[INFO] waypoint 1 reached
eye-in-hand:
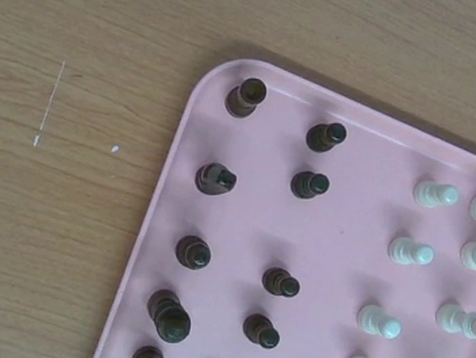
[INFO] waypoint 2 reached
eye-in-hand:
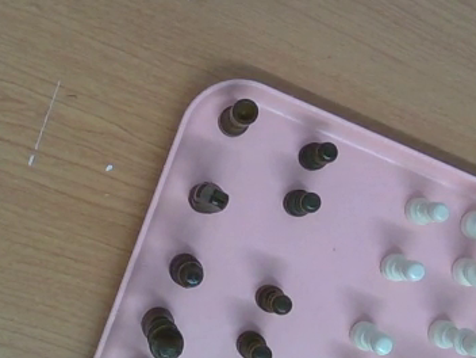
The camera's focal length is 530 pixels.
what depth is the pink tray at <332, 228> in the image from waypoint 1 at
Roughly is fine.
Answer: ~302 millimeters
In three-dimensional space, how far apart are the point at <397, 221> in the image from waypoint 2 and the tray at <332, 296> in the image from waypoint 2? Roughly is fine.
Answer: ~59 millimeters
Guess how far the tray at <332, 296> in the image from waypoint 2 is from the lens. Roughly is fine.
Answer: ~304 millimeters
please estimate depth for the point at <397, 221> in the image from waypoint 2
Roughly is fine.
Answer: ~316 millimeters
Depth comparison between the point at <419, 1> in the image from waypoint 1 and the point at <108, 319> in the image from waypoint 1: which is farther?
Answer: The point at <419, 1> in the image from waypoint 1
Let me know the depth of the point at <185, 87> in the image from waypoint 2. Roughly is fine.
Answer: ~295 millimeters
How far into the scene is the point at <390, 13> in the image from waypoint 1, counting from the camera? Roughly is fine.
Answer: ~318 millimeters
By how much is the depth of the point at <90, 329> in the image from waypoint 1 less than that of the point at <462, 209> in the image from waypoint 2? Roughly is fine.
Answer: 54 millimeters
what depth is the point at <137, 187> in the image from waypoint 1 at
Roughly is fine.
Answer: ~282 millimeters
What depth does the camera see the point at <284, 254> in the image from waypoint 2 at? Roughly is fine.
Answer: ~299 millimeters
